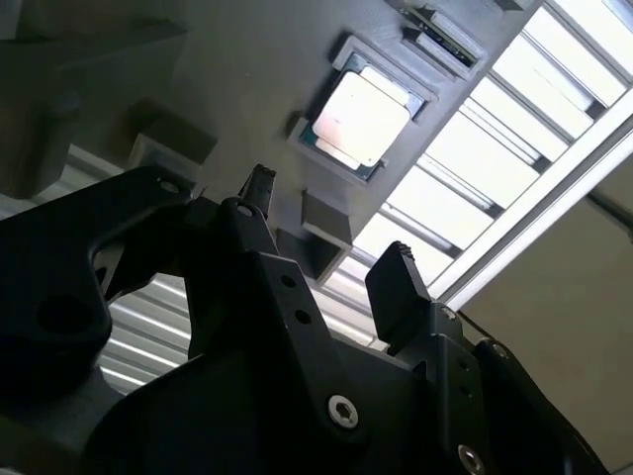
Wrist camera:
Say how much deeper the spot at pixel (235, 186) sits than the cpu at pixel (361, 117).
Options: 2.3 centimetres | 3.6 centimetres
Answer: 3.6 centimetres
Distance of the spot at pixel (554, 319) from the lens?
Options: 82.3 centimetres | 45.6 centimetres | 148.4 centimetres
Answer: 82.3 centimetres
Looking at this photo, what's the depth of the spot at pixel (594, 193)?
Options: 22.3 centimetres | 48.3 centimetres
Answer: 48.3 centimetres
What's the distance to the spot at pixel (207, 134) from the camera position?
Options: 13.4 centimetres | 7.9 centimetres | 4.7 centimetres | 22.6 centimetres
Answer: 22.6 centimetres
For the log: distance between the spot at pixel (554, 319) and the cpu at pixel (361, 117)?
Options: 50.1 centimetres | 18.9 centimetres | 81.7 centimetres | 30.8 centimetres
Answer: 81.7 centimetres
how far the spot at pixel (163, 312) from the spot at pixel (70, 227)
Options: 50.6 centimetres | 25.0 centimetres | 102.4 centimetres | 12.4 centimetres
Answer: 25.0 centimetres
